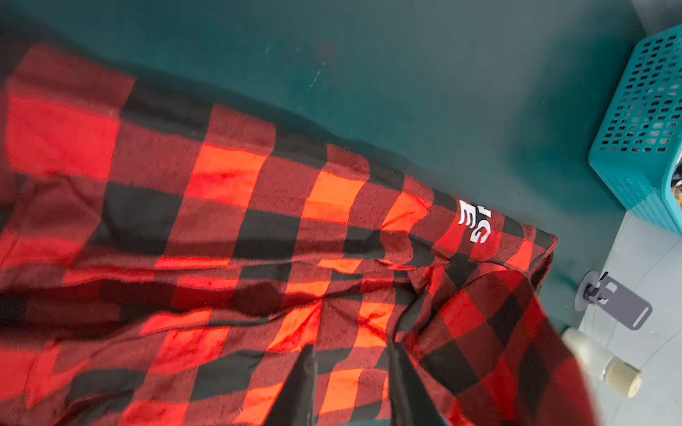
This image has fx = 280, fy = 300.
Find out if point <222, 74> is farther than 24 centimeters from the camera no
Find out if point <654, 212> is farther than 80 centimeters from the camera no
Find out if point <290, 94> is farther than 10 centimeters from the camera yes
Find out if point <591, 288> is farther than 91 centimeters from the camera no
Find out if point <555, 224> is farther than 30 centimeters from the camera yes
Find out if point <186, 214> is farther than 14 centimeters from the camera yes
